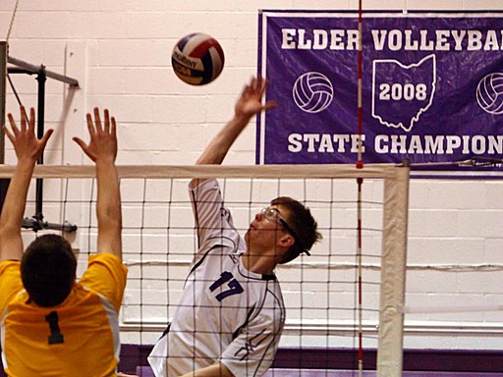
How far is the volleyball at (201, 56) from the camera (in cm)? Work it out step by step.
Endpoints: (170, 59), (224, 59)
Actual span ~ 26.3 cm
Span in the image = 224 - 170 = 54 px
Focal length ~ 1990 px
Distance = focal length * actual span / span in the image = 1990 * 26.3 / 54 = 969.2 cm
